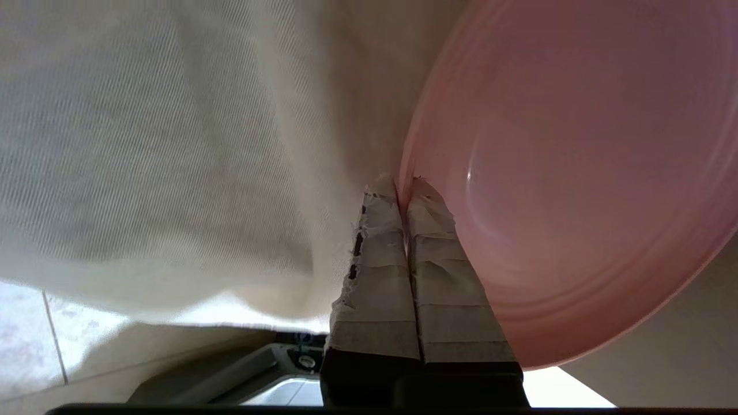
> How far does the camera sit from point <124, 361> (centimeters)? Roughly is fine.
About 60 cm
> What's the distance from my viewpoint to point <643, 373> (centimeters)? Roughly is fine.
About 23 cm
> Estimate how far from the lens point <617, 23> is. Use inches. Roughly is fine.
About 6 in
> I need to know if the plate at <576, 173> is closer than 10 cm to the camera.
No
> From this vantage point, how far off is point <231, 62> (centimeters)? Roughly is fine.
About 12 cm
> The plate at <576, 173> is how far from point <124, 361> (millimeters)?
About 696 mm
